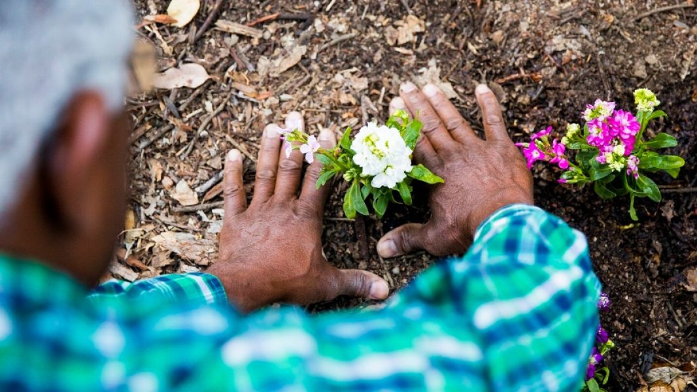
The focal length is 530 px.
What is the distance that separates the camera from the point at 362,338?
1021mm

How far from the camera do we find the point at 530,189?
2.37 metres

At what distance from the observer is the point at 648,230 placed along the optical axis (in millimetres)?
2625

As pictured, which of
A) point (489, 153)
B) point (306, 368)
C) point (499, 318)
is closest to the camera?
point (306, 368)

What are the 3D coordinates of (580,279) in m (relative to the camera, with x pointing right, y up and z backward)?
(0.59, -0.21, -1.34)

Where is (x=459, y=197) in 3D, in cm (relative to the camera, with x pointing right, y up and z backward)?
(50, -1, -236)

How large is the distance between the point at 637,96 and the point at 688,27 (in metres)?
1.13

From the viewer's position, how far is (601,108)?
204 centimetres

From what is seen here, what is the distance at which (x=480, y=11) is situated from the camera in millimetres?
2793

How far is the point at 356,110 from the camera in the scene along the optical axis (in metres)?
2.76

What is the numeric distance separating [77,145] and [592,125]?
1.89 metres

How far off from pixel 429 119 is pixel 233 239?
1.12 metres

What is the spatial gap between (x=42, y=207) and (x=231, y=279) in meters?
1.34

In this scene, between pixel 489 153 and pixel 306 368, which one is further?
pixel 489 153

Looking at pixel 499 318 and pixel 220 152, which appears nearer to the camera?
pixel 499 318

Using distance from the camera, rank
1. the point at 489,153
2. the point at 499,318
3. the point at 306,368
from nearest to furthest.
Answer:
the point at 306,368 → the point at 499,318 → the point at 489,153

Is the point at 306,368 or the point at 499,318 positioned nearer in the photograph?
the point at 306,368

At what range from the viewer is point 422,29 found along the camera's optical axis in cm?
279

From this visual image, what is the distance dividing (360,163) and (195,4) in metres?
1.52

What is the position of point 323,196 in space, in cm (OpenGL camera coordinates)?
(-12, 0, -260)

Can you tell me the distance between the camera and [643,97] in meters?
1.97

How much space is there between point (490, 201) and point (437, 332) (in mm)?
1236

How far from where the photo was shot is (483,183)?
2.34 meters
